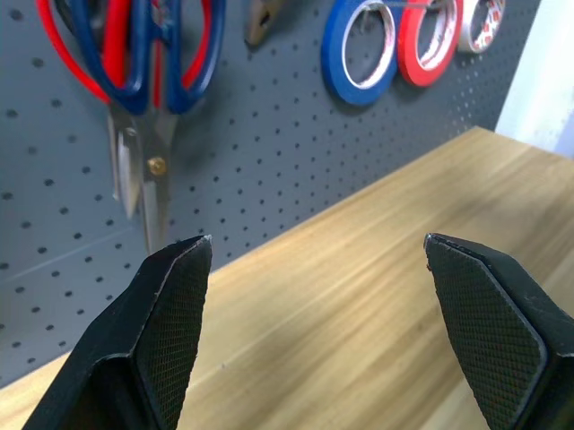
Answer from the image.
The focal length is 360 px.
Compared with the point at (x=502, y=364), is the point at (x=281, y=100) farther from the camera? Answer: yes
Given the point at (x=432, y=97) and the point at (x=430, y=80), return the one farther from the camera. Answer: the point at (x=432, y=97)
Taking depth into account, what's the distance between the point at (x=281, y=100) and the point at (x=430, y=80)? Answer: ~21.6 centimetres
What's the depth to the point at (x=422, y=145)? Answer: ~55.5 centimetres
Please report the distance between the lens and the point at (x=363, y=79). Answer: ~38.3 centimetres
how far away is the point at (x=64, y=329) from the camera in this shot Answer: ~31.6 centimetres
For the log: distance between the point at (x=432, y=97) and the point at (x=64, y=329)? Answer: ~53.1 centimetres
